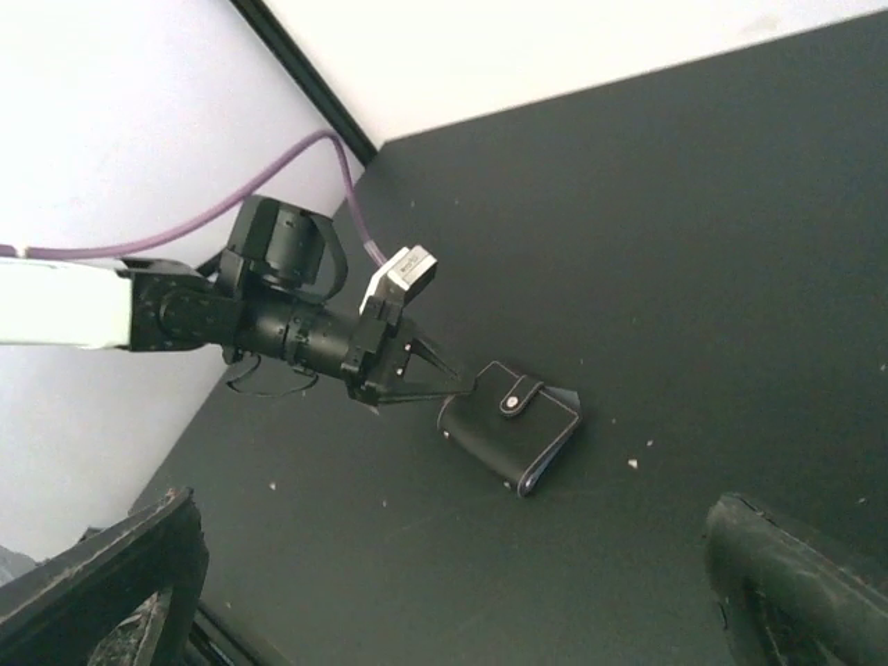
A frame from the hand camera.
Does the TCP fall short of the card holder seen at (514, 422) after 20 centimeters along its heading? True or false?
True
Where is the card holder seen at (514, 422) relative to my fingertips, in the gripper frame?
It's 5.0 centimeters right, 17.0 centimeters down and 27.3 centimeters forward.
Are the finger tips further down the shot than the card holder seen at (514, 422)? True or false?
True.
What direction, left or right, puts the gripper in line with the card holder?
Right, as far as I can tell.
